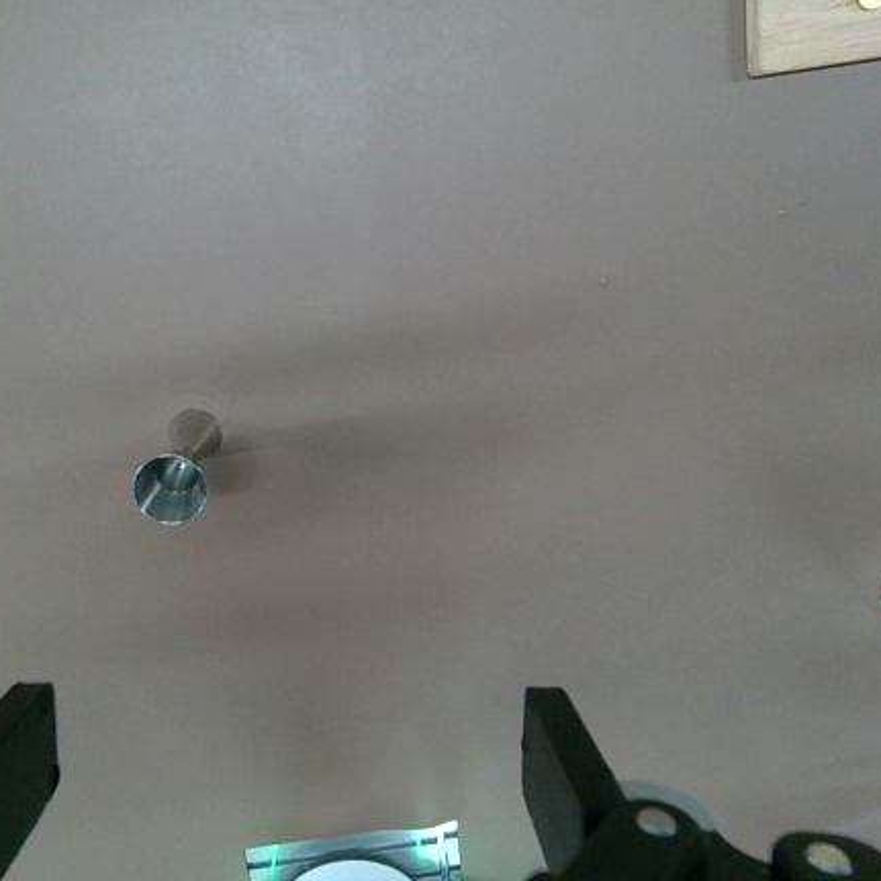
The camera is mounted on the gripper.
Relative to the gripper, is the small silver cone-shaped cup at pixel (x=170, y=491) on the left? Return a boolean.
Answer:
True
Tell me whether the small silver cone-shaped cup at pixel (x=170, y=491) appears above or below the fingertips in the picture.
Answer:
In the picture, the small silver cone-shaped cup at pixel (x=170, y=491) is above the fingertips.
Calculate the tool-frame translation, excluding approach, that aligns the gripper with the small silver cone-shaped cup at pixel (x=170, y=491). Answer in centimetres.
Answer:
Move 11.0 centimetres left and 3.5 centimetres down.
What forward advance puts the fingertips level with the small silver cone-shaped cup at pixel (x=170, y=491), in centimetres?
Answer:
38.0 centimetres ahead.
